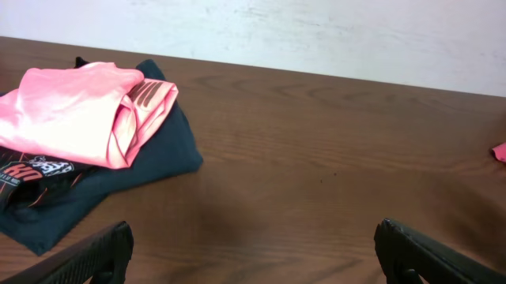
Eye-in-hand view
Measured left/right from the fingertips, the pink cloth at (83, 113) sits 220 millimetres left.
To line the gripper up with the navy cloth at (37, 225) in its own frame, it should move 285 millimetres left and 172 millimetres down.
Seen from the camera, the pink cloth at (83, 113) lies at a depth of 326 millimetres.
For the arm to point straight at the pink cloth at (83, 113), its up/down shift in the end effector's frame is 39 millimetres down.
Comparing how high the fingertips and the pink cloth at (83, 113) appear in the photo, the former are lower.
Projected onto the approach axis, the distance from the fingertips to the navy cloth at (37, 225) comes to 179 millimetres.
